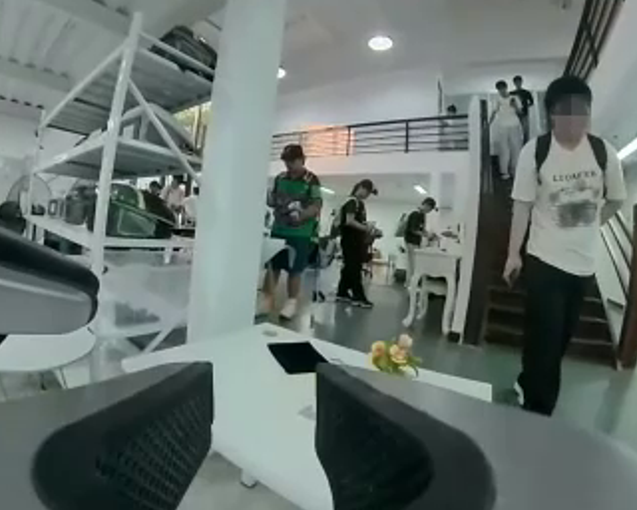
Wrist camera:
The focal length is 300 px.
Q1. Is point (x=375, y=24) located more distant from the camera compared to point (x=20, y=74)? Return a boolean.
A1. true

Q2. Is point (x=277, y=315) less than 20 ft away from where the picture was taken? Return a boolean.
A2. true

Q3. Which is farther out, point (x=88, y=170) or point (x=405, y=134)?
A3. point (x=405, y=134)

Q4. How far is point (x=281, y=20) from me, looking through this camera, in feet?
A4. roughly 4.4 ft

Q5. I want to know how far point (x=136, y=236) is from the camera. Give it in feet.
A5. roughly 3.8 ft

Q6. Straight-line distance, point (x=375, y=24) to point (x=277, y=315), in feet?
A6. roughly 20.1 ft

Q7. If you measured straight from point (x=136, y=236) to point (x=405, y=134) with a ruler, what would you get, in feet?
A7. roughly 22.3 ft

